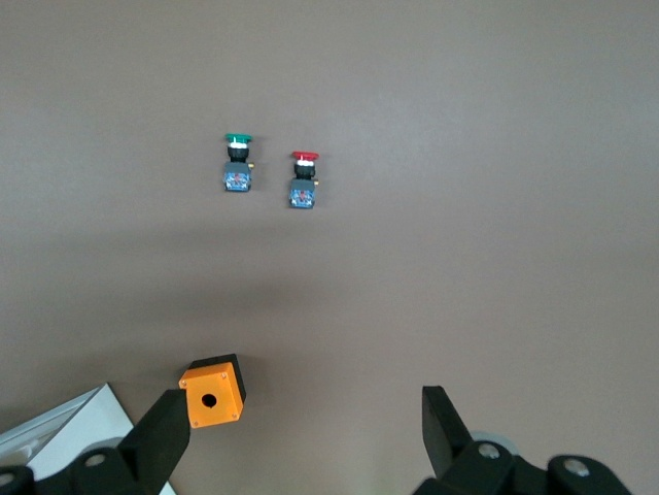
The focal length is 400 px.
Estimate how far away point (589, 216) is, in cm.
60.5
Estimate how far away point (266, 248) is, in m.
0.603
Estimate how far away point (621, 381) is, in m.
0.657
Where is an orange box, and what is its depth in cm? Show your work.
Location: (211, 382)
Endpoints: (206, 359), (219, 423)
Size in the image = sqrt((219 - 206)^2 + (423 - 359)^2) = 65 px
True size ≈ 9.6 cm
Depth = focal length * true size / size in the image = 400 * 9.6 / 65 = 59.1 cm
